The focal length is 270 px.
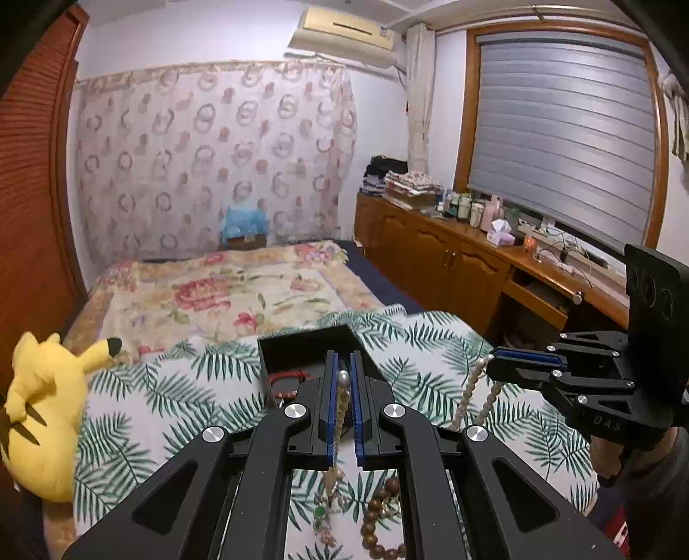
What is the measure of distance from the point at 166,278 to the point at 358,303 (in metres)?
0.93

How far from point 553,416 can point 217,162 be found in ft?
7.18

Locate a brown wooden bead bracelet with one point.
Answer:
(379,521)

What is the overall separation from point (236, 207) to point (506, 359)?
6.877 feet

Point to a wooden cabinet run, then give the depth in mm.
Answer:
(474, 267), 1322 mm

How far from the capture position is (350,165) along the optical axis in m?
2.10

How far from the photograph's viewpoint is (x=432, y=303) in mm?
1677

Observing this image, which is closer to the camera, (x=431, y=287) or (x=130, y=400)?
(x=130, y=400)

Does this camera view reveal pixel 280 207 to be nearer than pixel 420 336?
No

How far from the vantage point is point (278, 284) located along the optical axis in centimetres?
114.9

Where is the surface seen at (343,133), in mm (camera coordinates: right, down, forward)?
(-7, -1327, 1915)

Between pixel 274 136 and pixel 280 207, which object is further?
pixel 280 207

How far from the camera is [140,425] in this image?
228 millimetres

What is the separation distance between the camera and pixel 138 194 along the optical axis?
4.650 feet

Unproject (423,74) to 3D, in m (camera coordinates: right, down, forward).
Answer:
(0.645, -1.788, 1.545)

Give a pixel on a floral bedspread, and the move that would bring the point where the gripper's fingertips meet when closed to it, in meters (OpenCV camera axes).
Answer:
(224, 293), offset (-0.504, -0.034, 0.908)

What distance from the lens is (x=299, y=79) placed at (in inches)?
60.63

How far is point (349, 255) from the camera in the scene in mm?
1497

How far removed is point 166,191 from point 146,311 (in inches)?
46.49

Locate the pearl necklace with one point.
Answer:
[342, 403]

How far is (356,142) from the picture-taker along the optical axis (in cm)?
201.5

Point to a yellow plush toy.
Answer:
(39, 414)
